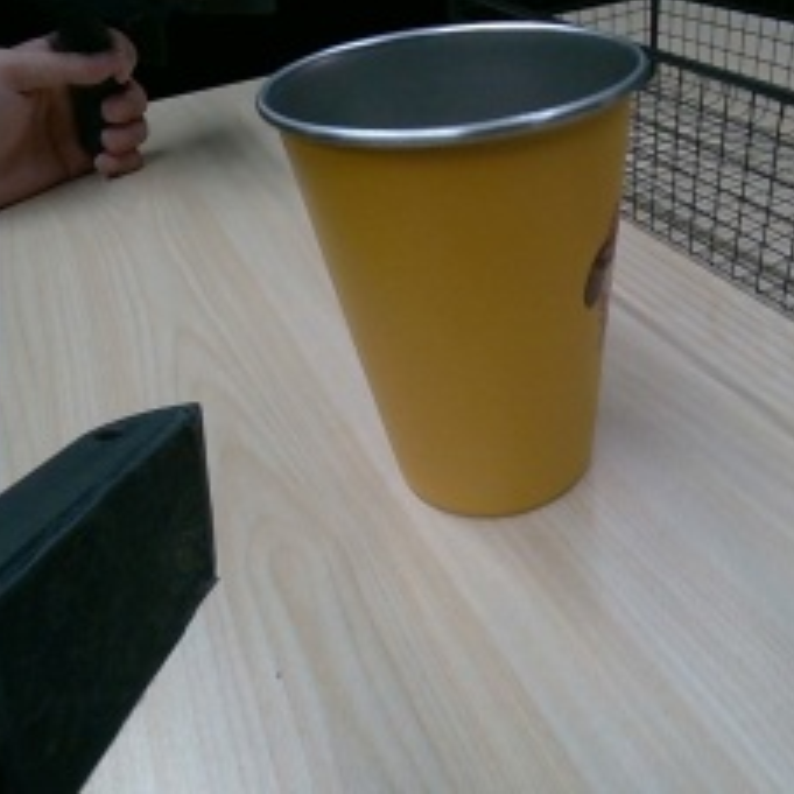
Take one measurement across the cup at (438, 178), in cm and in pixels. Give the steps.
Physical size ≈ 11.7 cm
Endpoints: (396, 454), (462, 26)
Size in pixels = √((462 - 396)² + (454 - 26)²) = 433 px
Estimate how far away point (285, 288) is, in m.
0.33
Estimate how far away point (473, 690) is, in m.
0.17
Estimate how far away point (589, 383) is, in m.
0.20
